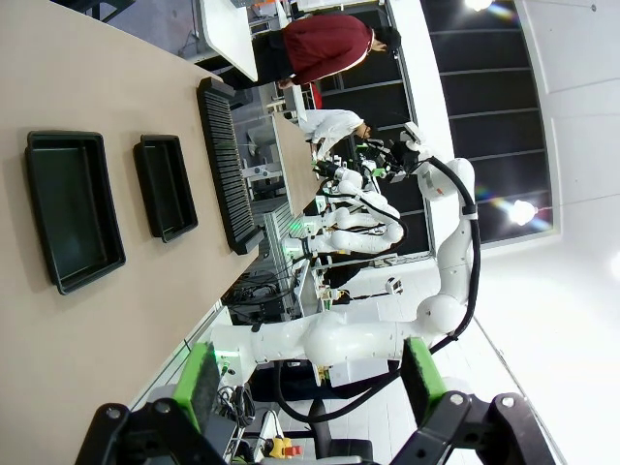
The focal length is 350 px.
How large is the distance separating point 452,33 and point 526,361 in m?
4.574

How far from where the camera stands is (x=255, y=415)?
1255 mm

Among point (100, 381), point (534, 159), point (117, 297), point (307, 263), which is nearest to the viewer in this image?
point (100, 381)

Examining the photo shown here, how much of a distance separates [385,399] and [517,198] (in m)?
3.882

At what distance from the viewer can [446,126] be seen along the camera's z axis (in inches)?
186.20

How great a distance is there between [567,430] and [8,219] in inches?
131.69

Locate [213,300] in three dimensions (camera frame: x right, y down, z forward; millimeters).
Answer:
(-219, 149, 836)

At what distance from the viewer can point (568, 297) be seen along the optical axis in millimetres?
3352

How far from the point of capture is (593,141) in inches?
132.92

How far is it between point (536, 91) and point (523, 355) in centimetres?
404.9

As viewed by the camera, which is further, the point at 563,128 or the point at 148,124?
the point at 563,128

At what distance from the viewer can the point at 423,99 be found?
466.8cm

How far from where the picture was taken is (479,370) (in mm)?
3017

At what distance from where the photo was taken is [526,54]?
4.214 metres

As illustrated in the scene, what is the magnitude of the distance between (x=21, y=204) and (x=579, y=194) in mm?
5619

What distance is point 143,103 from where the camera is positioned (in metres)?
0.646

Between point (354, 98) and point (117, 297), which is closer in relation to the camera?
point (117, 297)

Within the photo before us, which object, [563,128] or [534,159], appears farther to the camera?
[534,159]

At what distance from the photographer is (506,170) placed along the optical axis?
4749mm

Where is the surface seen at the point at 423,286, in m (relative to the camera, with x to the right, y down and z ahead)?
(1.681, 0.642, 4.665)

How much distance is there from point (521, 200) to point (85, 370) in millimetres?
5864

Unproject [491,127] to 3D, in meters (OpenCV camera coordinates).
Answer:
(2.868, -1.711, 4.631)

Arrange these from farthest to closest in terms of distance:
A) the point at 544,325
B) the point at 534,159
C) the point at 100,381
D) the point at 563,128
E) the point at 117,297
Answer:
the point at 534,159, the point at 563,128, the point at 544,325, the point at 117,297, the point at 100,381
